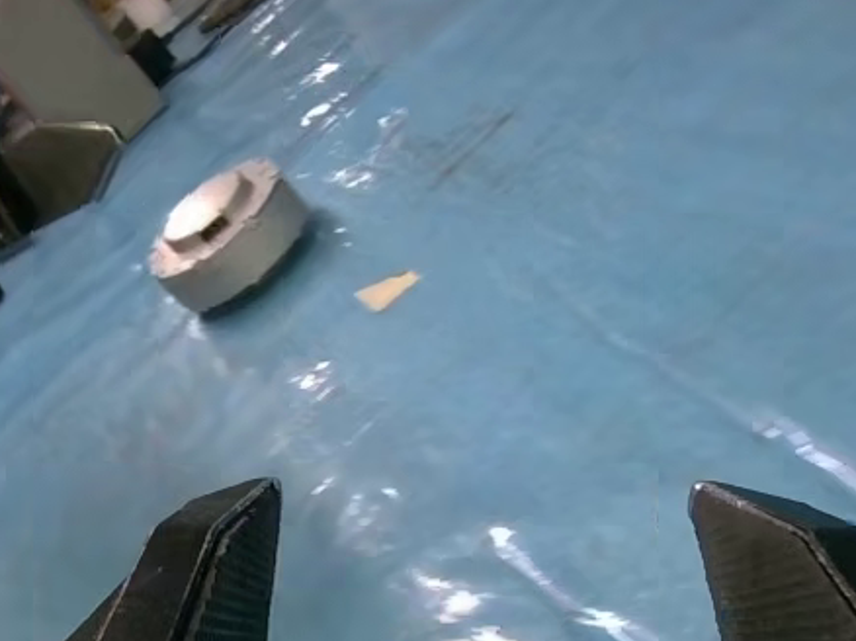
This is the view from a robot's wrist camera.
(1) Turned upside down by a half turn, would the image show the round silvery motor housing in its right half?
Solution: yes
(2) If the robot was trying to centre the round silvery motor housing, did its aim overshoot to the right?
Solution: yes
